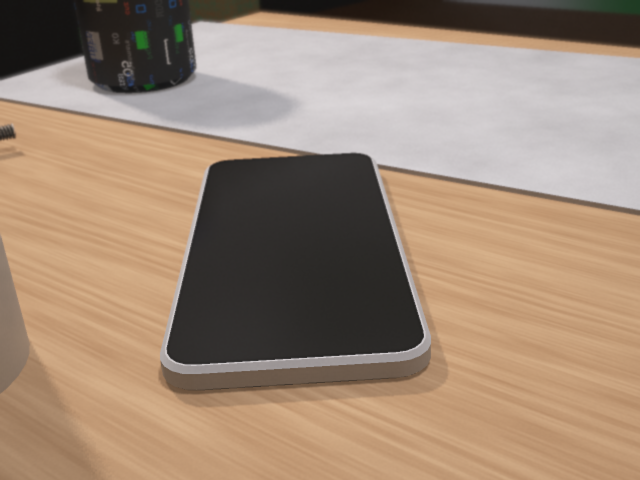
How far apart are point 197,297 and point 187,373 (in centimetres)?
3.5

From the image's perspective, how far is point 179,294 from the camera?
8.78 inches

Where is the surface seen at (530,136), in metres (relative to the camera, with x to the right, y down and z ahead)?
(0.099, -0.049, 0.350)

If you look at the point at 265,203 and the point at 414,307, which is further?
the point at 265,203

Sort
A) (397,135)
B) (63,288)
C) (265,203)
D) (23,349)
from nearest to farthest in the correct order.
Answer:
1. (23,349)
2. (63,288)
3. (265,203)
4. (397,135)

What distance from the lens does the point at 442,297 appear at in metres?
0.23

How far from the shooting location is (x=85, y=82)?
1.550 feet

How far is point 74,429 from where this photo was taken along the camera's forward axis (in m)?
0.18

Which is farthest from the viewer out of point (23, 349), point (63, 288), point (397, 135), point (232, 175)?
point (397, 135)

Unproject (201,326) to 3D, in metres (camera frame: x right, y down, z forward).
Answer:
(-0.033, 0.024, 0.207)

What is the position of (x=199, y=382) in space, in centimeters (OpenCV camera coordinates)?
(-3.1, 3.7, 19.2)

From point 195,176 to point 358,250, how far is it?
0.11 meters

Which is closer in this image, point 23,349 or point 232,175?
point 23,349

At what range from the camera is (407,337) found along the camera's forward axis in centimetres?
19.8

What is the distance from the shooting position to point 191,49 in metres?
0.46

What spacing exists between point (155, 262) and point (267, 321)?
68 millimetres

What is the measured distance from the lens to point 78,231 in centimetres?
28.4

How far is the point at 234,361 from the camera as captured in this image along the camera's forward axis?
0.630 feet

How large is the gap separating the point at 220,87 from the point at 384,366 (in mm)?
295

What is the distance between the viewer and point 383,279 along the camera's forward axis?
22.6cm

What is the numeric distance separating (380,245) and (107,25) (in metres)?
0.26

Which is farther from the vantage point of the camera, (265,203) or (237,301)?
(265,203)

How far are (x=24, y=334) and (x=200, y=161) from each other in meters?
0.15
